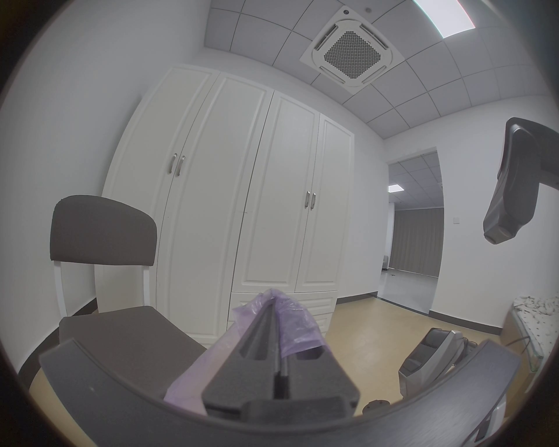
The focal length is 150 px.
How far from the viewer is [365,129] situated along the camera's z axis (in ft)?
6.885

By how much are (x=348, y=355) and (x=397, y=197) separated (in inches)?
234.81

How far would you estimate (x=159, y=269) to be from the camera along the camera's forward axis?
0.614 m

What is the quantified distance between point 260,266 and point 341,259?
0.614m

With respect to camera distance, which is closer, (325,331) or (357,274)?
(325,331)

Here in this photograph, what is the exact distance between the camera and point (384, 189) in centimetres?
225.1

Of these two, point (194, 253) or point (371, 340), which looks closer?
point (194, 253)

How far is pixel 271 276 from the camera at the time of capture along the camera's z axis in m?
0.859

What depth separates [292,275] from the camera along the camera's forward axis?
0.913 meters

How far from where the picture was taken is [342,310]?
161.6 centimetres

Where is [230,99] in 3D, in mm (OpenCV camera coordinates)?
(-302, -778, 743)

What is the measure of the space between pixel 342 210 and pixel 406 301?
92.43 inches

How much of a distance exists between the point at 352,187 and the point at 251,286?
40.57 inches

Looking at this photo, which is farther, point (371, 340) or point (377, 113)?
point (377, 113)

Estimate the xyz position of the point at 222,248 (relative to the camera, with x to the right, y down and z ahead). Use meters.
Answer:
(-0.293, 0.125, 0.749)

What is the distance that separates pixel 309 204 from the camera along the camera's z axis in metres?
0.958

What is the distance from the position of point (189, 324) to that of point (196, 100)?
4.208ft

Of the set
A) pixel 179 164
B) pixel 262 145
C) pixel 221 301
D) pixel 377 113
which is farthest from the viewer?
pixel 377 113

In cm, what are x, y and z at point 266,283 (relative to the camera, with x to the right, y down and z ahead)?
(-7.2, 34.3, 84.6)

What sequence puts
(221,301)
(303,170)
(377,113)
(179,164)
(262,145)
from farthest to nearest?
(377,113) > (303,170) > (262,145) > (221,301) > (179,164)

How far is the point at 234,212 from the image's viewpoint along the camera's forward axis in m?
0.773

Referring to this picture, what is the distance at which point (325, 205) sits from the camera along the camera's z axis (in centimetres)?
101.2

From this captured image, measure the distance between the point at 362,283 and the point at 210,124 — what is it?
100.13 inches
